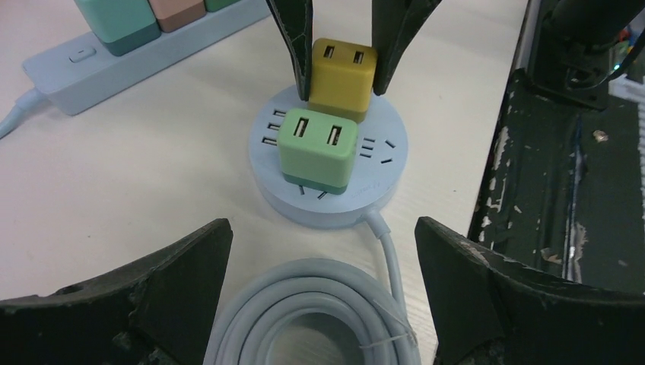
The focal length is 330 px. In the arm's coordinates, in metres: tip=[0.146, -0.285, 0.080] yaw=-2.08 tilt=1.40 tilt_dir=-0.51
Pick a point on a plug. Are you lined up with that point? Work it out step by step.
Plug: at (316, 134)
Spot straight below the gripper: (321, 253)
Error right in the image ≈ -0.003 m
Error up in the image ≈ 0.047 m
Image right, in the arm's axes = (cos(yaw), sin(yaw)) = (cos(-2.08), sin(-2.08)) = (-0.487, -0.873)
Image up, in the arm's axes = (-sin(yaw), cos(yaw)) = (0.873, -0.487)
Move = error right × image right + error up × image up = -0.003 × (-0.487, -0.873) + 0.047 × (0.873, -0.487) = (0.042, -0.020) m
New position = tip + move = (0.146, -0.285) + (0.042, -0.020) = (0.188, -0.305) m
Distance to move = √(0.042² + (-0.020)²) = 0.047 m
Lined up (within 0.02 m)? 0.047 ≥ 0.02, so no
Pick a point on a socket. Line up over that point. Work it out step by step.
Socket: at (319, 209)
Spot straight below the gripper: (321, 253)
Error right in the image ≈ -0.001 m
Error up in the image ≈ 0.027 m
Image right, in the arm's axes = (cos(yaw), sin(yaw)) = (cos(-2.08), sin(-2.08)) = (-0.487, -0.873)
Image up, in the arm's axes = (-sin(yaw), cos(yaw)) = (0.873, -0.487)
Move = error right × image right + error up × image up = -0.001 × (-0.487, -0.873) + 0.027 × (0.873, -0.487) = (0.024, -0.012) m
New position = tip + move = (0.146, -0.285) + (0.024, -0.012) = (0.170, -0.297) m
Distance to move = √(0.024² + (-0.012)²) = 0.027 m
Lined up to begin with (within 0.02 m)? 0.027 ≥ 0.02, so no
